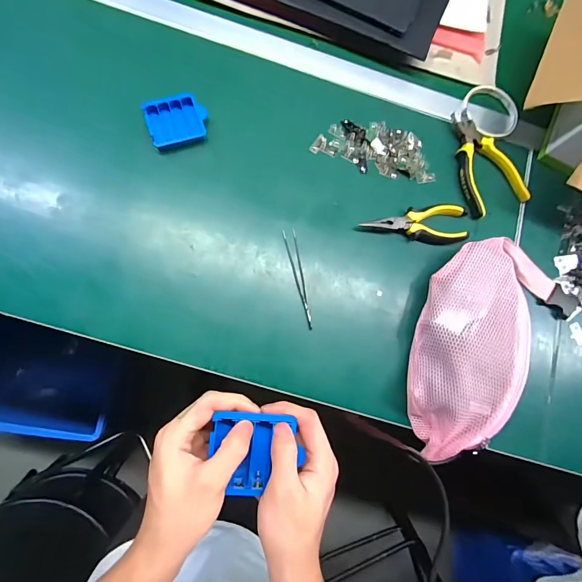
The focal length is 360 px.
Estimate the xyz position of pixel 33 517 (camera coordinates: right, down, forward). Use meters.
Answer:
(-0.476, 0.419, 0.674)

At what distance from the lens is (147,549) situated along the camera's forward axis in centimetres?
25.2

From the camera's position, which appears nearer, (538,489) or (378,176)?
(378,176)

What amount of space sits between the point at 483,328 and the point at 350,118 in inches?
13.30

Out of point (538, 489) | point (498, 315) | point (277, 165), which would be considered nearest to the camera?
point (498, 315)

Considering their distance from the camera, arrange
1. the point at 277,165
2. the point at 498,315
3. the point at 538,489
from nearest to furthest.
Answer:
the point at 498,315
the point at 277,165
the point at 538,489

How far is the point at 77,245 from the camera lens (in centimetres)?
45.5

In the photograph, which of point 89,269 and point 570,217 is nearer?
point 89,269

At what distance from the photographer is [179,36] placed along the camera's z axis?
0.617 metres

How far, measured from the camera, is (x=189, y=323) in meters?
0.462

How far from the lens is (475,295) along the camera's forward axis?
0.441 m

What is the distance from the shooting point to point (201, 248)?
472mm

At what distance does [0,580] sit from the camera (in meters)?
0.638

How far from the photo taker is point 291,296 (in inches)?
18.61

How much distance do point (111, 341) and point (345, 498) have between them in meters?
1.024

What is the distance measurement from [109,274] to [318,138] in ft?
1.089

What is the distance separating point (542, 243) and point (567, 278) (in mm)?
60

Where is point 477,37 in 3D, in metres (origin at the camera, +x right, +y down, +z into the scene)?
(0.281, -0.381, 0.548)

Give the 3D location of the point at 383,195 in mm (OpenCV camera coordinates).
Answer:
(132, -136, 519)

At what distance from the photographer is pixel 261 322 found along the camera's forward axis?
465mm

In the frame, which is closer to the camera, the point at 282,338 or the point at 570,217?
the point at 282,338

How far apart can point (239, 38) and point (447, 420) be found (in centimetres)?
64.5

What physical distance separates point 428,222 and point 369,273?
4.58 inches
